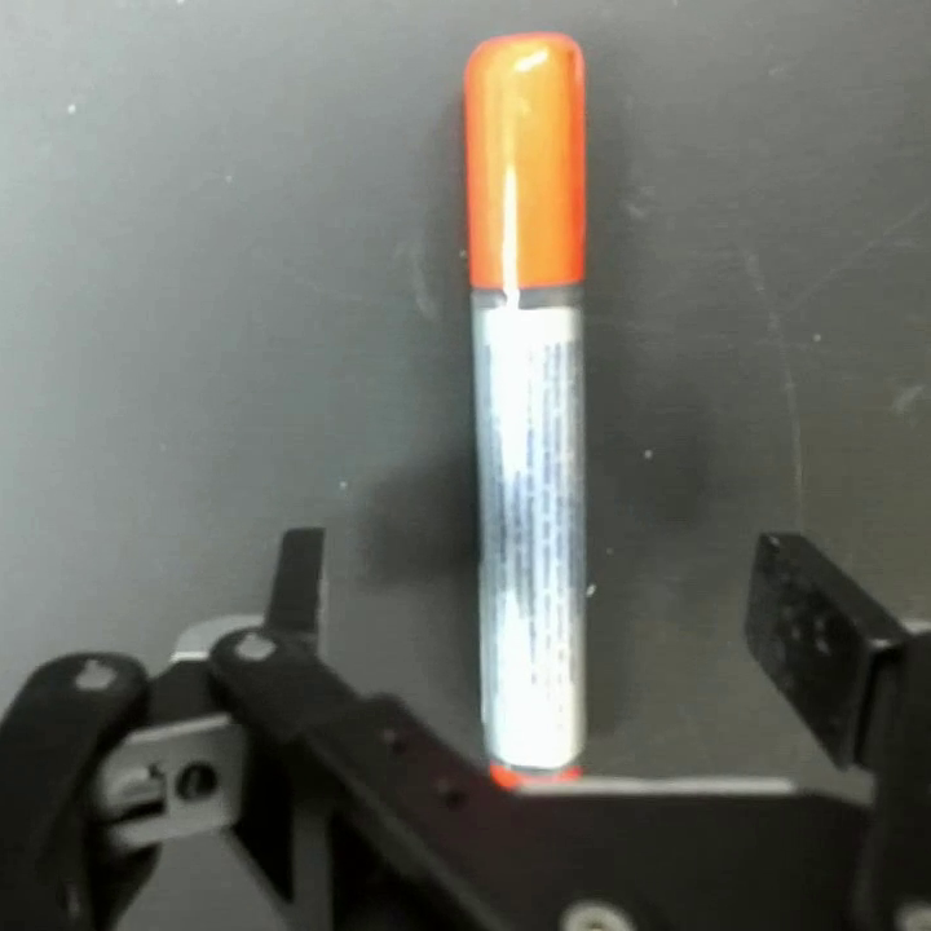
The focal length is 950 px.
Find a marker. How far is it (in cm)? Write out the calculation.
Position in the image: (532, 451)
Edge pixels: (474, 408), (583, 407)
Apparent size = √((583 - 474)² + (408 - 407)²) = 109 px
True size ≈ 1.8 cm
Distance from the camera = focal length · true size / apparent size = 950 · 1.8 / 109 = 15.7 cm
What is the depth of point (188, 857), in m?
0.201
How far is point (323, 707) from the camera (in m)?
0.102
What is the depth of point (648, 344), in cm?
16.7
